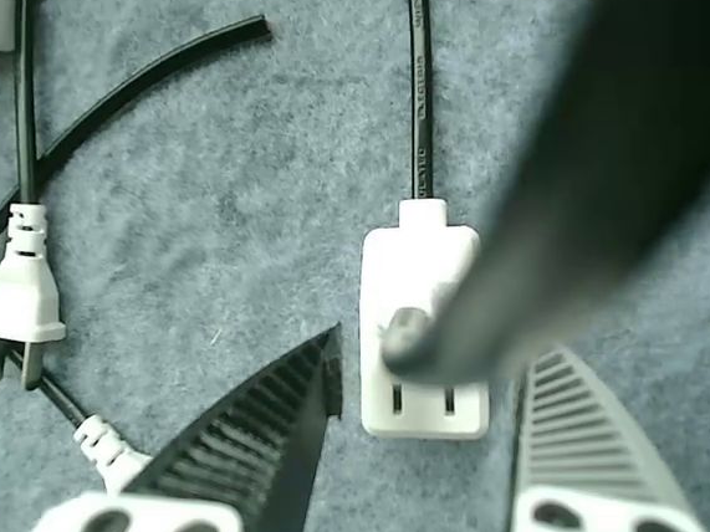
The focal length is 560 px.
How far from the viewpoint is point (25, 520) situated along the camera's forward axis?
171mm

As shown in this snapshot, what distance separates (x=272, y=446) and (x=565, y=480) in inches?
1.79

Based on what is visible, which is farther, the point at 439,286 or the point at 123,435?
the point at 123,435

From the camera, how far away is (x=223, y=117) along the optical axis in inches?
6.07

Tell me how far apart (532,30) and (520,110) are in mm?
20

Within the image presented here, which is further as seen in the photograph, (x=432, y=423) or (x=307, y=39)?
(x=307, y=39)

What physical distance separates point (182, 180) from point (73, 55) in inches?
1.94

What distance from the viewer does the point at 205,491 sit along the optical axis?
0.274 ft

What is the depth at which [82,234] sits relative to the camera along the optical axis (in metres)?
0.163

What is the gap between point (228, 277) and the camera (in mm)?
156

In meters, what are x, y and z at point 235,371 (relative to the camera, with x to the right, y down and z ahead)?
(-0.033, 0.029, 0.156)

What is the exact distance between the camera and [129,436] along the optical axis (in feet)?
0.535

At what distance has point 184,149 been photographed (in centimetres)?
15.6

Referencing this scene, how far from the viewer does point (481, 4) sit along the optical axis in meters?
0.141

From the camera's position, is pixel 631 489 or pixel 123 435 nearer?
pixel 631 489

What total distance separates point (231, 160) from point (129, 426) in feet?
0.268

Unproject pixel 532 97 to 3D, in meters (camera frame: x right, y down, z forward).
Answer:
(0.044, -0.042, 0.139)

